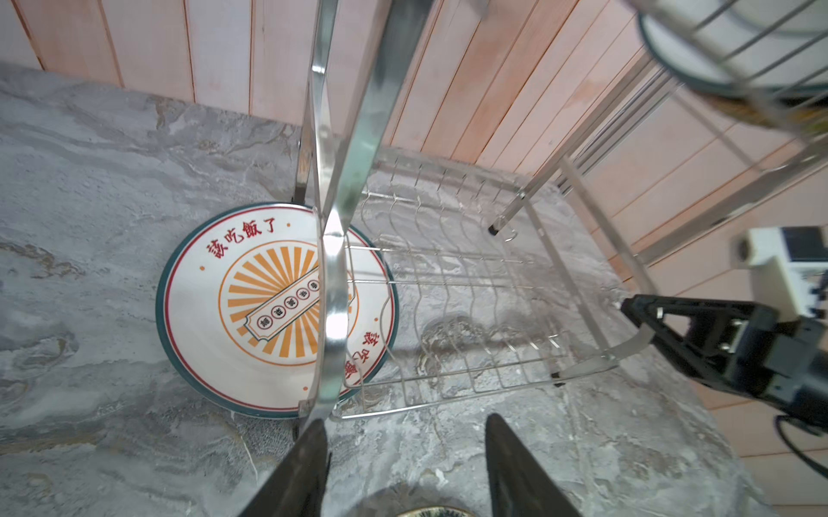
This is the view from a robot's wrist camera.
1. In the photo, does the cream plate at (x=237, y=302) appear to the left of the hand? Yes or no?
yes
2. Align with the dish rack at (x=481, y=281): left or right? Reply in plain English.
Relative to the end effector, the dish rack falls on the right.
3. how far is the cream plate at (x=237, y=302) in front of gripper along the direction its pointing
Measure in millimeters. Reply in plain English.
In the pointing direction, the distance still to close between the jaws and the cream plate at (x=237, y=302) is 152 mm.
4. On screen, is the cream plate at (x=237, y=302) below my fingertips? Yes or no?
No.
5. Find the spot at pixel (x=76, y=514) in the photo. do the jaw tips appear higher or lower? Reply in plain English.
In the photo, the jaw tips appear higher than the spot at pixel (x=76, y=514).
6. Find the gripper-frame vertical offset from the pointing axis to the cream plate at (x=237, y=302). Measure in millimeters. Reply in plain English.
In the gripper's frame, the vertical correction needed to align with the cream plate at (x=237, y=302) is 56 mm down.
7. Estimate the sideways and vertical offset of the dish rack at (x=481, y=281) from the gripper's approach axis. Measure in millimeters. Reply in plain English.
The alignment correction needed for the dish rack at (x=481, y=281) in the gripper's frame is 103 mm right and 113 mm down.
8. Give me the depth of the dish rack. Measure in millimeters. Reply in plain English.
The dish rack lies at roughly 401 mm from the camera.
